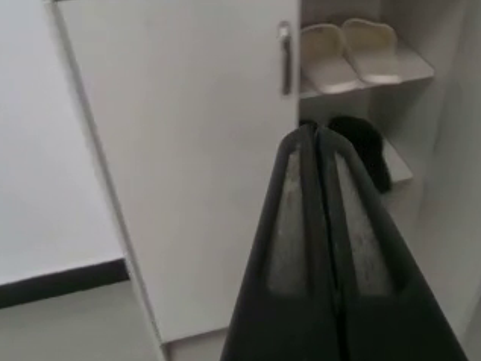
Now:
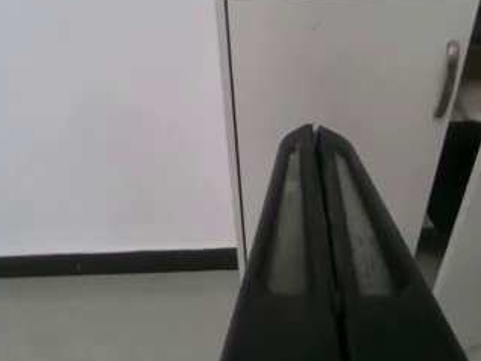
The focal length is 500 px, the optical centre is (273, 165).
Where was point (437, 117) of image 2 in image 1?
[285, 94]
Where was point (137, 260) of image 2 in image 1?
[31, 288]
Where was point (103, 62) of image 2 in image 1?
out of view
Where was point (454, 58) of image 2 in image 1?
[287, 37]
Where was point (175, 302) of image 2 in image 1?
[78, 323]
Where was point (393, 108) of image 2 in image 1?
[243, 92]
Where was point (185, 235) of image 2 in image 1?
[79, 253]
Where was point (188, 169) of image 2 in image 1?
[69, 184]
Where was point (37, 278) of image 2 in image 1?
out of view
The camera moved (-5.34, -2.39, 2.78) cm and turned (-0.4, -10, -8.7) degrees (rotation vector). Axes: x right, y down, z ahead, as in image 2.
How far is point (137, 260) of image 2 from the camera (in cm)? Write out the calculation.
Match in image 1: (31, 288)
Lens distortion: small
Corrected for the turn = (31, 288) rotated by (0.4, 10, 8.7) degrees = (117, 247)
Parallax in x = 117 - 137 = -20 px
Pixels from centre = 117 - 273 = -156 px
Depth = (focal length * move right - pixels from centre * move ahead) / parallax = (500 * (-5.34) - (-156) * 2.78) / (-20) = (-2670 - (-433.68)) / (-20) = -2236.32 / (-20) = 111.8 cm
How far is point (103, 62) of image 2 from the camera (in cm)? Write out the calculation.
Match in image 1: out of view, so can't triangulate
Depth by eye: about 81.7 cm
